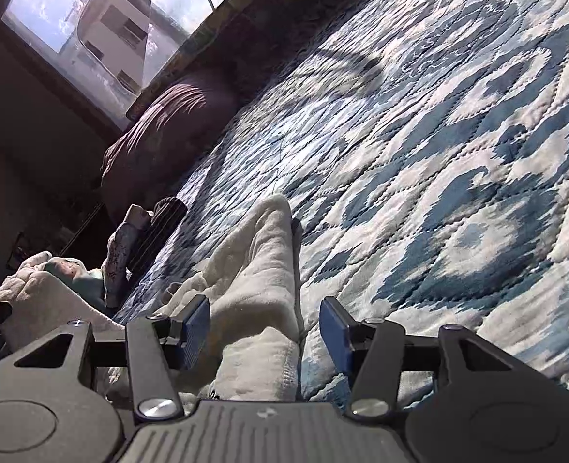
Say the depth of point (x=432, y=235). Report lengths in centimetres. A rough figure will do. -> About 17 centimetres.
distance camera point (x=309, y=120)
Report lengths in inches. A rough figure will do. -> About 19 inches.
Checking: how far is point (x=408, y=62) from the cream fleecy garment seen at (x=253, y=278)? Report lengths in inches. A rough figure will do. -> About 12 inches.
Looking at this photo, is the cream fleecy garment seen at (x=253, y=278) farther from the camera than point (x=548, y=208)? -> Yes.
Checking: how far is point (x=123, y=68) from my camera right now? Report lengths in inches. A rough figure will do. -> About 67 inches.
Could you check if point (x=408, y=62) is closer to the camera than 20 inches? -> Yes.
